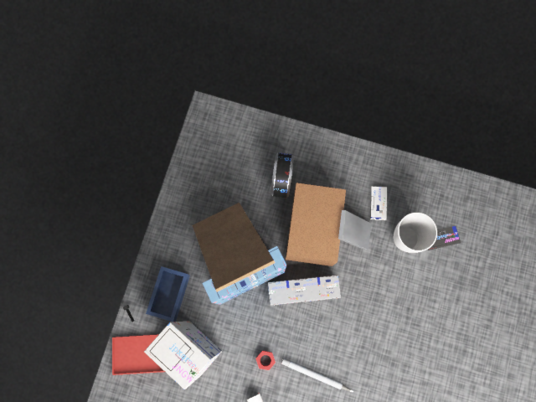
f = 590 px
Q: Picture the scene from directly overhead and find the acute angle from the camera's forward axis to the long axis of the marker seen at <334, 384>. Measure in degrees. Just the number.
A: 67
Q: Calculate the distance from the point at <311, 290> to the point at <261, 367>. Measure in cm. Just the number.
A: 17.1
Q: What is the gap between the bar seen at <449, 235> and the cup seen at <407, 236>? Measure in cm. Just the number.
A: 1.4
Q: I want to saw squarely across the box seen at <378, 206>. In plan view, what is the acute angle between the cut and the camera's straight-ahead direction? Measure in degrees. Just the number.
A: 87
